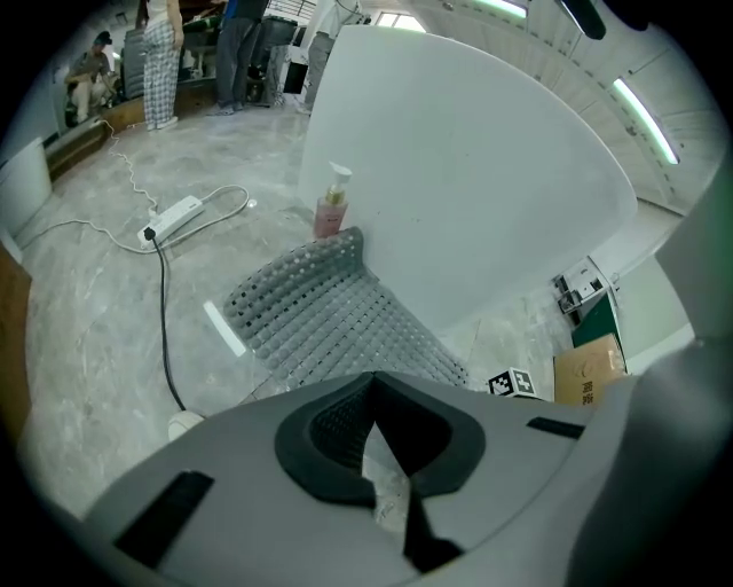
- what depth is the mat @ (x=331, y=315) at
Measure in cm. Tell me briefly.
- Its depth is about 41.6 centimetres.
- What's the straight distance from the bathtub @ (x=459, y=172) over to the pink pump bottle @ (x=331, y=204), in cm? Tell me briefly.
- My estimate is 26.0 centimetres.
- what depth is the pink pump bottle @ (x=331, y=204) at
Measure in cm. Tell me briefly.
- It's 34.0 centimetres away.
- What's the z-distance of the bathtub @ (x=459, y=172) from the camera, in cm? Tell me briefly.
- It's 25.6 centimetres away.
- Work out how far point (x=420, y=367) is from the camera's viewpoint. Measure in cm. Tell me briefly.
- I'd say 43.5 centimetres.
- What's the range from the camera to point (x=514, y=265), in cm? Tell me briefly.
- It's roughly 28.0 centimetres from the lens.
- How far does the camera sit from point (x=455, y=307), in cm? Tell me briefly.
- 42.1 centimetres, roughly.
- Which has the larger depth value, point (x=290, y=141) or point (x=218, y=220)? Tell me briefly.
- Point (x=290, y=141).
